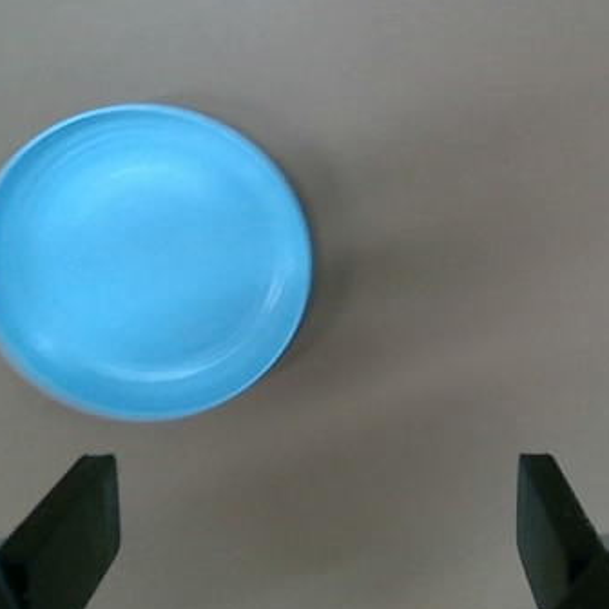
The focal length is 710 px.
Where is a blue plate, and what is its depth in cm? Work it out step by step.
Position in the image: (142, 252)
Opposite edges: (140, 106), (140, 419)
Size in the image = 419 - 106 = 313 px
Actual size ≈ 19.8 cm
Depth = focal length * actual size / size in the image = 710 * 19.8 / 313 = 44.9 cm
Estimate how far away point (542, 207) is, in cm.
47.1
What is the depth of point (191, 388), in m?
0.453
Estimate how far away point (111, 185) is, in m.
0.427
